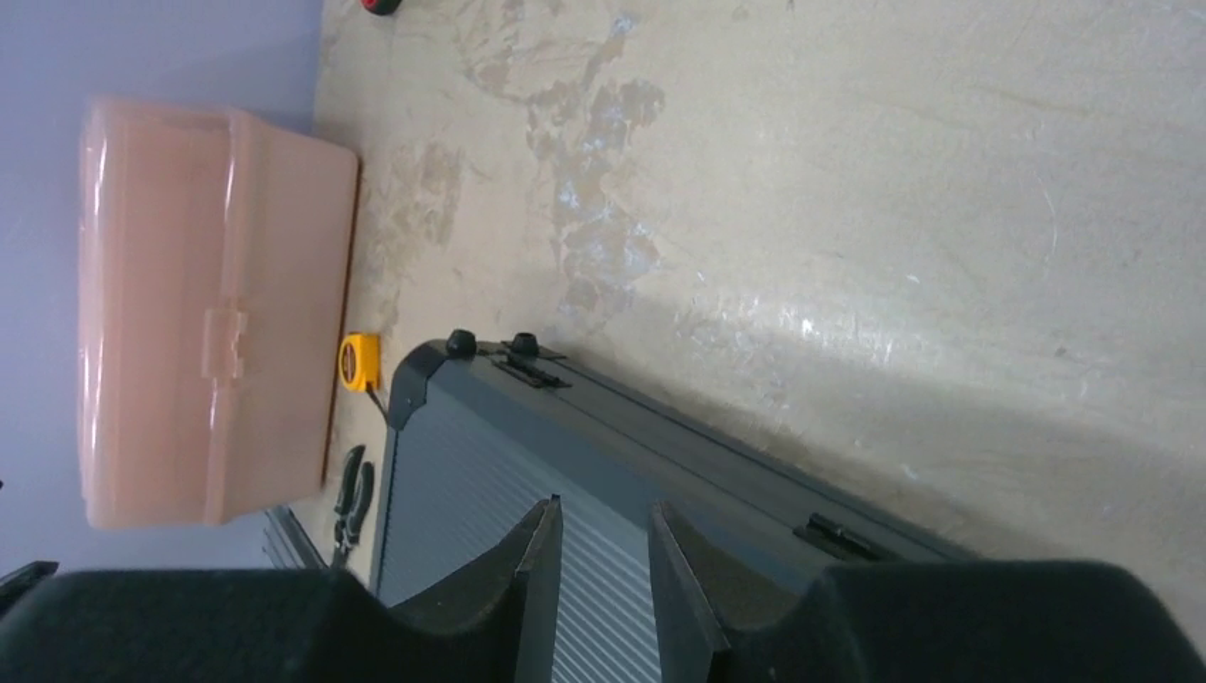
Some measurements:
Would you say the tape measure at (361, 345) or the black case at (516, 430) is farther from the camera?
The tape measure
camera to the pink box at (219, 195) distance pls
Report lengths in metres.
Roughly 0.55 metres
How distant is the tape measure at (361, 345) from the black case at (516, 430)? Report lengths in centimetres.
Roughly 39 centimetres
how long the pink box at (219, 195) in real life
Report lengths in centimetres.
Roughly 41 centimetres
